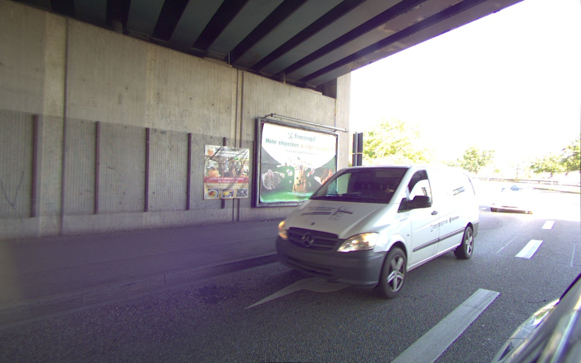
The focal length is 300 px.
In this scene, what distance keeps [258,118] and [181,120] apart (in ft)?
7.94

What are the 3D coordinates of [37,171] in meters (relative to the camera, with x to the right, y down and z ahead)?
(-5.02, -0.12, 6.05)

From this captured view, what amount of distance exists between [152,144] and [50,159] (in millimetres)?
2056

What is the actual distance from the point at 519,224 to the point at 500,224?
61 centimetres

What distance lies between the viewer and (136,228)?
7.26m

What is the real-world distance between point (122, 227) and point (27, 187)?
1.94m

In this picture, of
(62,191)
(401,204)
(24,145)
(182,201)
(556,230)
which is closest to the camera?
(401,204)

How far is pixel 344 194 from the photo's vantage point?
5030 mm

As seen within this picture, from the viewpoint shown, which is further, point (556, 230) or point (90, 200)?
point (556, 230)

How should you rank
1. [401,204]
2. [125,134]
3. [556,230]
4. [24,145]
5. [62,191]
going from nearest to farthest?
[401,204], [24,145], [62,191], [125,134], [556,230]

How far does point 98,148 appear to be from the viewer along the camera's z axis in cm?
670

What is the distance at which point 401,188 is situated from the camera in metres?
4.47

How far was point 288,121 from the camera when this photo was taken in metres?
10.3

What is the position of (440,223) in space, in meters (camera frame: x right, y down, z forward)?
(2.59, 0.73, 5.06)

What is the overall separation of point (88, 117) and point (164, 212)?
2.69 m

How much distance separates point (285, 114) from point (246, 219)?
3.65 m

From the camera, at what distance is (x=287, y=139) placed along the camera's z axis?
1018cm

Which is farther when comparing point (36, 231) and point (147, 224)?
point (147, 224)

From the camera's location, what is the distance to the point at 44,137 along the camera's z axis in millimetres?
6142

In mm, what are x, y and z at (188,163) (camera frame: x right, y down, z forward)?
(-2620, -386, 8070)

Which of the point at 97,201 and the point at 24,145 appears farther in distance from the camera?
the point at 97,201

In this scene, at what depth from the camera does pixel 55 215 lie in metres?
6.30

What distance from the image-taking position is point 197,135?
27.0ft
